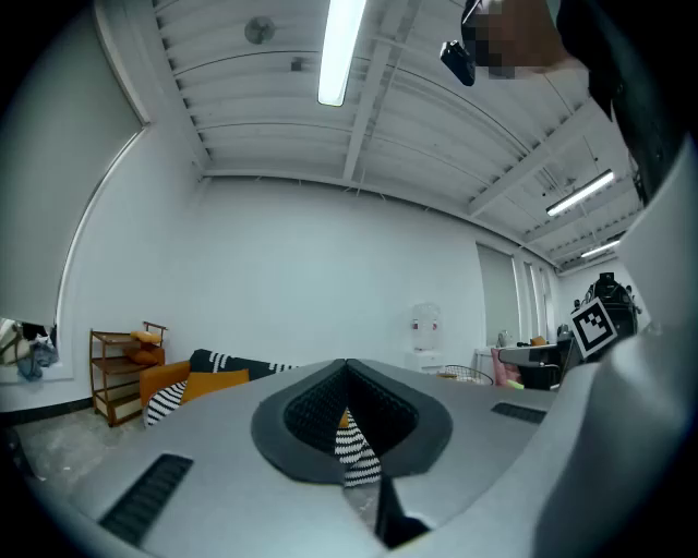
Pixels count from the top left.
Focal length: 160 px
Roughly how far is the point at (328,242) from the point at (232,221) in the actual scene?
(A) 2.1 m
(B) 0.6 m
(C) 0.3 m
(D) 1.1 m
Answer:
D
Less than 4 m from the camera: is that where the point at (328,242) is?
(A) Yes
(B) No
Answer:
A
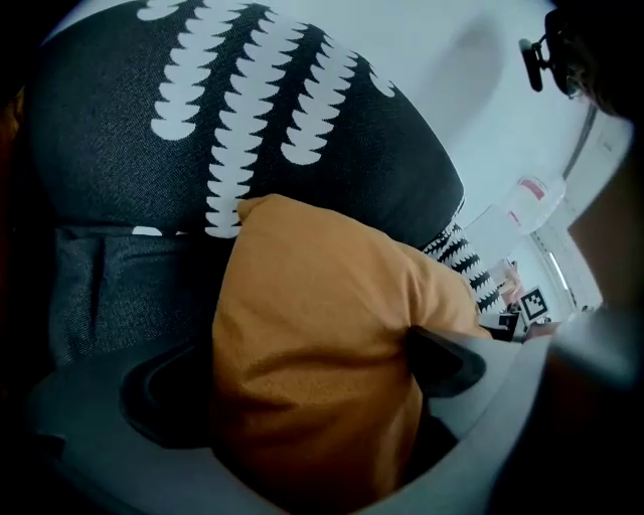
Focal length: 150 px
Roughly how far is the point at (350,194) from the point at (441,253) in the actual scene, in metres? A rough figure will do.
Answer:
0.4 m
Less than 0.4 m from the camera: is that where the point at (350,194) is?
(A) No
(B) Yes
Answer:
B
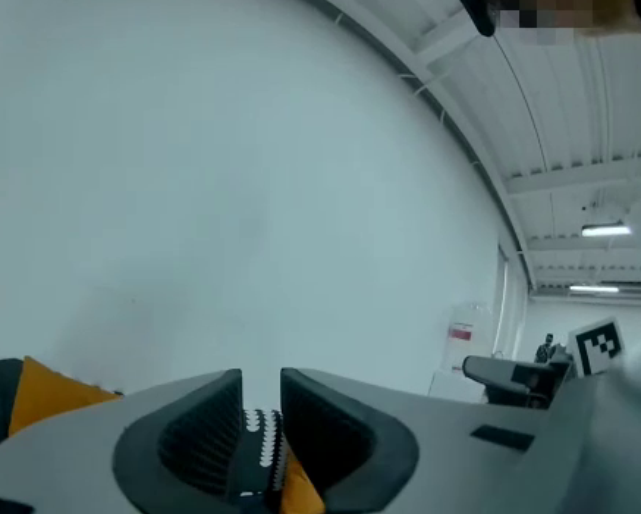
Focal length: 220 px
Roughly how far is the point at (192,90) from the point at (358,235) in the actual scene?
(A) 0.8 m
(B) 0.5 m
Answer:
A
Less than 1 m from the camera: is that where the point at (275,375) is?
(A) Yes
(B) No
Answer:
A
